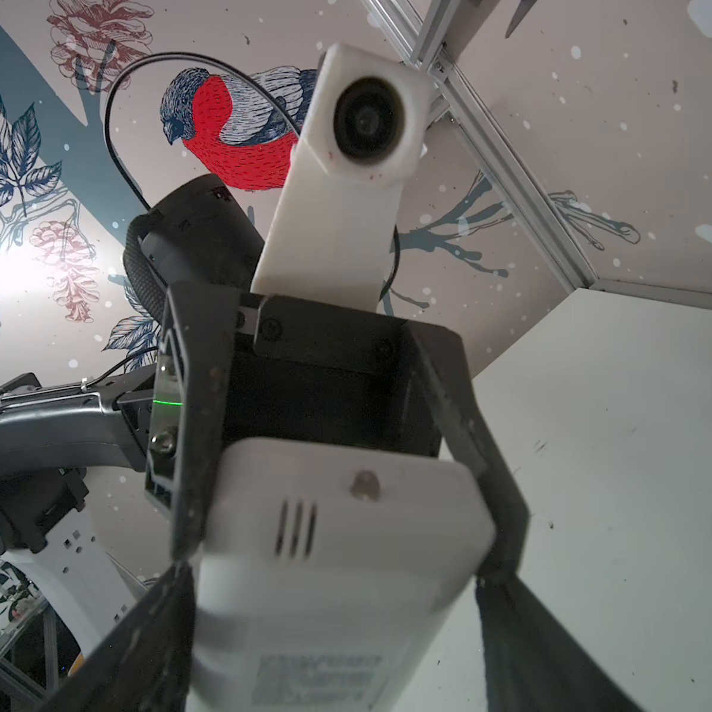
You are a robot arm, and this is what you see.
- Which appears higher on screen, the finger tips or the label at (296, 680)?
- the finger tips
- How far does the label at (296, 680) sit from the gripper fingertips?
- 2 cm
